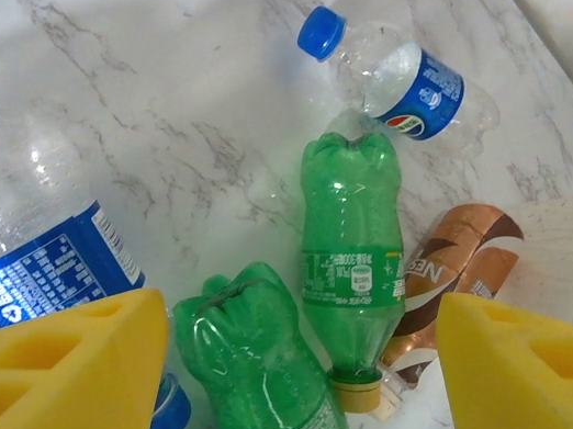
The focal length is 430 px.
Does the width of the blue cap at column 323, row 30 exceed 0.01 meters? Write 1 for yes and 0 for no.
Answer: 1
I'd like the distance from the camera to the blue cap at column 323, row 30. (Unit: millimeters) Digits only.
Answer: 266
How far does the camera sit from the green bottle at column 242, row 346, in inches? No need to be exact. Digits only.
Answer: 8
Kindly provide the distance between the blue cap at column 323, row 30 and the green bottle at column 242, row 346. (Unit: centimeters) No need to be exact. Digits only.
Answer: 19
